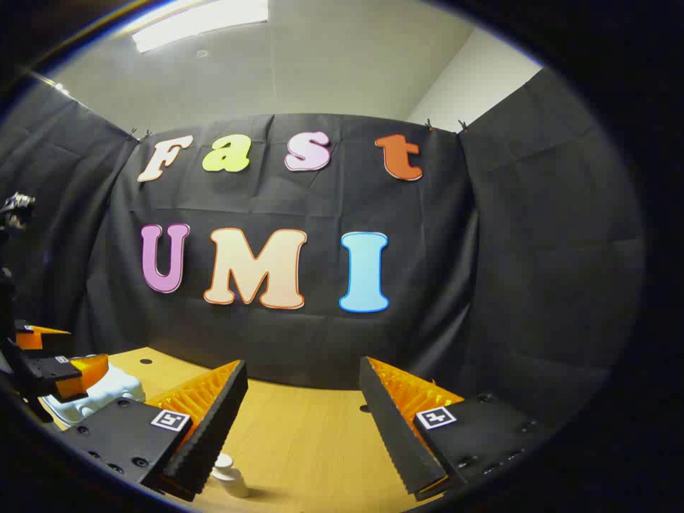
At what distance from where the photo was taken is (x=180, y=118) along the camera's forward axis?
200.0cm

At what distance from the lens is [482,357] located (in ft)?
2.32

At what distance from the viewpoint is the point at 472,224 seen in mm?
907

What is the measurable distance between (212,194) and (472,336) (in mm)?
1301

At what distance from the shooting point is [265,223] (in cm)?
82.3

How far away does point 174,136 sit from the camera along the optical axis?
0.92m

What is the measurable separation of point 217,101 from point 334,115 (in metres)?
2.17

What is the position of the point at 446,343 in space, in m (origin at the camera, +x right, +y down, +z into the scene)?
(0.454, 0.404, 0.828)

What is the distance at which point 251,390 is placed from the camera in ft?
2.05

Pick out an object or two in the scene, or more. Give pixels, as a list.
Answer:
- small white bottle (226, 476)
- suitcase (98, 390)

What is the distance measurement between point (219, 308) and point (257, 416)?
460 millimetres

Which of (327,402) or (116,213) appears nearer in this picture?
(327,402)

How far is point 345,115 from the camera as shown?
39.35 inches

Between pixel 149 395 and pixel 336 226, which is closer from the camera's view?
pixel 149 395

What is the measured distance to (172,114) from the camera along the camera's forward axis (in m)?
1.87

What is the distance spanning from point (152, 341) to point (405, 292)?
1.10 m

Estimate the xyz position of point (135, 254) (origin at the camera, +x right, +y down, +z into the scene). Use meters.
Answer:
(-0.926, -0.017, 0.724)

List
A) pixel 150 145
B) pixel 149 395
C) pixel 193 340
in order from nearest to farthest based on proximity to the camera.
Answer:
1. pixel 149 395
2. pixel 193 340
3. pixel 150 145
